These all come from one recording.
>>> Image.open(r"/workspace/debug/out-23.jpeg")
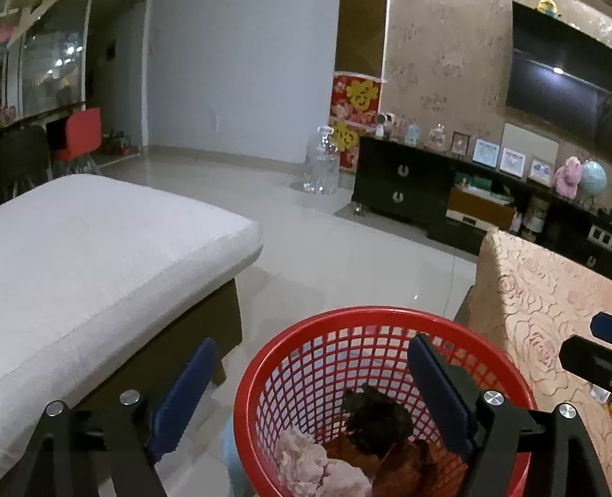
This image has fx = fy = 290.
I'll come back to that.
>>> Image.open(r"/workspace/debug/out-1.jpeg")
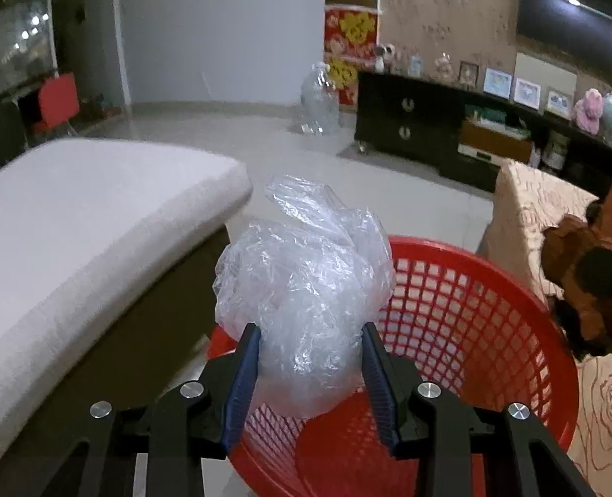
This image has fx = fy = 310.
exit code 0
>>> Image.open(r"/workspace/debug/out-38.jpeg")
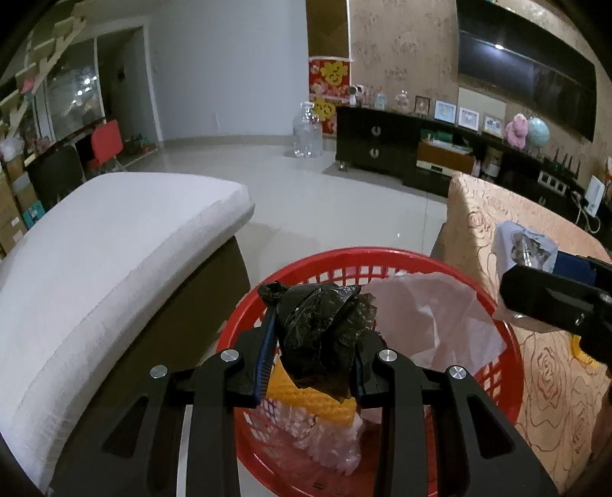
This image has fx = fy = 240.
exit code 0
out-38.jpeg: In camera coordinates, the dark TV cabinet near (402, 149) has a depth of 1.20m.
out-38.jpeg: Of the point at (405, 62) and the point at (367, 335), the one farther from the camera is the point at (405, 62).
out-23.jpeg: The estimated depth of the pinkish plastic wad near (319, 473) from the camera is 0.18m.
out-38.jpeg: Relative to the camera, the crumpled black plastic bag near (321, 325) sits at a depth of 0.09m.
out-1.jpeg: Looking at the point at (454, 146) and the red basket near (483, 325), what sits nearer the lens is the red basket near (483, 325).
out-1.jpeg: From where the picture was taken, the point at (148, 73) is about 2.47m away.
